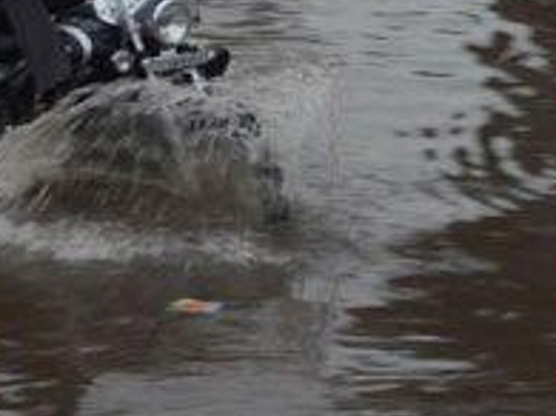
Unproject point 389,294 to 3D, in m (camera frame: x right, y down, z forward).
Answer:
(0.37, 0.29, 7.47)

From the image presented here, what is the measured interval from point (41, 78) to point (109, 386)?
1956 millimetres

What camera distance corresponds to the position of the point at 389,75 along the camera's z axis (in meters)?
10.2

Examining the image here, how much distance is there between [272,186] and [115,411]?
1.80 meters

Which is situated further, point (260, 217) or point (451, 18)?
point (451, 18)

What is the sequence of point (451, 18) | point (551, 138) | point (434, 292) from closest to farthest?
point (434, 292) < point (551, 138) < point (451, 18)

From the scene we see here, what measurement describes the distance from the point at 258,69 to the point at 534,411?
3.93m

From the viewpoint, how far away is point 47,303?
7.44 m

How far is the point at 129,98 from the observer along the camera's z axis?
8.28 metres

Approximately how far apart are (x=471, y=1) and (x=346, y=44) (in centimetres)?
106

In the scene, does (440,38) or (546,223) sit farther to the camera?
(440,38)

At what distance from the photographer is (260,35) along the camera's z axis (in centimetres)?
1090

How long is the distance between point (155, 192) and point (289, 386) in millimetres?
1816

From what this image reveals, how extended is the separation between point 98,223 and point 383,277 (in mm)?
1179

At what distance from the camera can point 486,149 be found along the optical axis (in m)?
9.09

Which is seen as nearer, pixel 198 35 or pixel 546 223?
pixel 546 223

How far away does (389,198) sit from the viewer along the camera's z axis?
28.0 feet

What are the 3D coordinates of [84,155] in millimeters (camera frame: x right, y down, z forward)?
(-726, -197, 8411)

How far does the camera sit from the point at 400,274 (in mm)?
7674

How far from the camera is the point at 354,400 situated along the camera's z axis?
6547mm

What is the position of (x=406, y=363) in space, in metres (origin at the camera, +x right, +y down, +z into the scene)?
(0.39, 0.47, 6.85)

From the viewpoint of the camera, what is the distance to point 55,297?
749 cm

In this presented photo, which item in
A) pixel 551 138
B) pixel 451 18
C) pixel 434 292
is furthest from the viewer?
pixel 451 18
